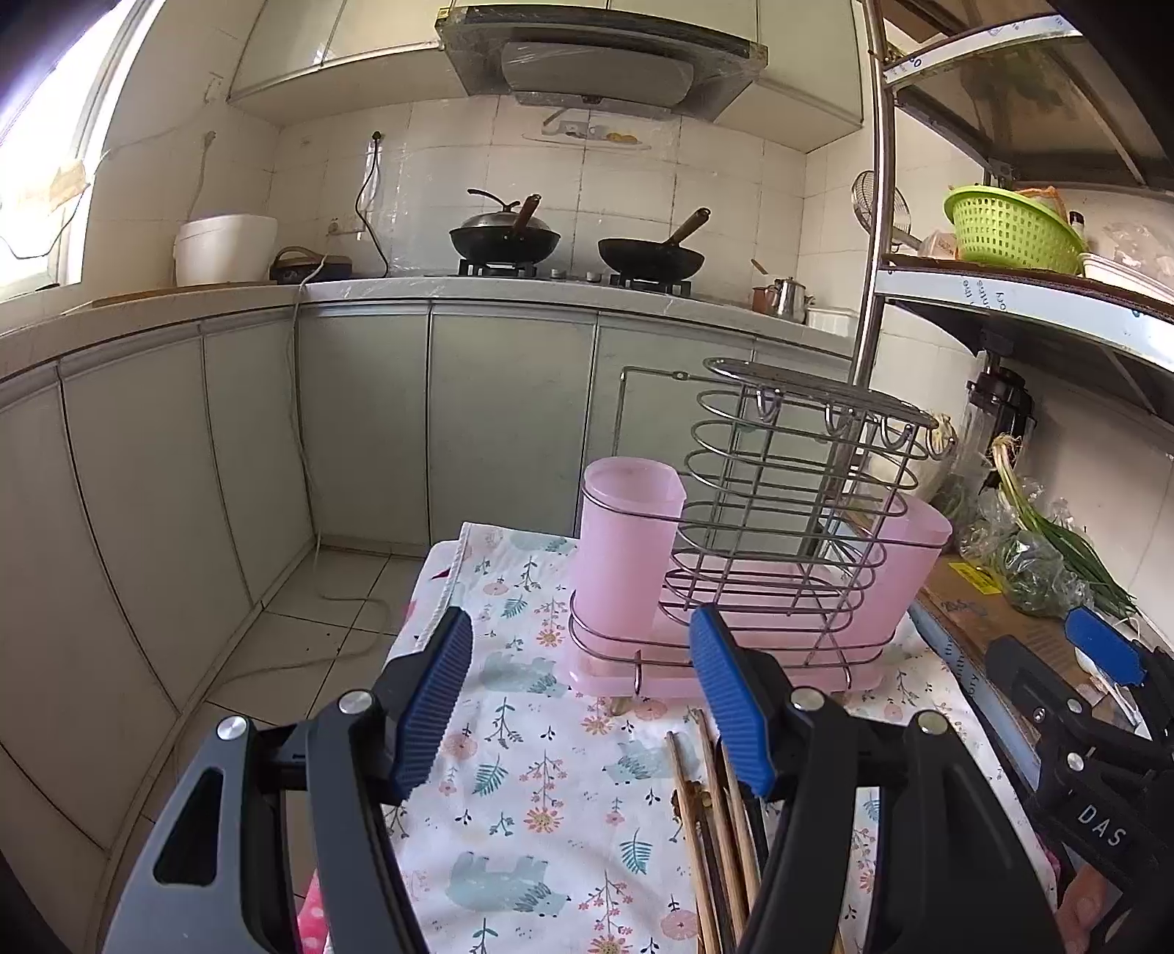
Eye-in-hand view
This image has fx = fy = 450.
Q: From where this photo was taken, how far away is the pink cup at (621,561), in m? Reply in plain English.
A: The pink cup at (621,561) lies at roughly 0.267 m from the camera.
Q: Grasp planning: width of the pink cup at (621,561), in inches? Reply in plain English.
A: The breadth of the pink cup at (621,561) is about 2.2 in.
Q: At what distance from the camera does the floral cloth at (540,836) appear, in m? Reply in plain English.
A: Looking through the camera, the floral cloth at (540,836) is about 0.210 m away.
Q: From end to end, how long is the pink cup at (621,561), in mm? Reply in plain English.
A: At its longest, the pink cup at (621,561) measures roughly 121 mm.
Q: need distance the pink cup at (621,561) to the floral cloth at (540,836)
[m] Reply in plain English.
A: Straight-line distance, the pink cup at (621,561) to the floral cloth at (540,836): 0.176 m.
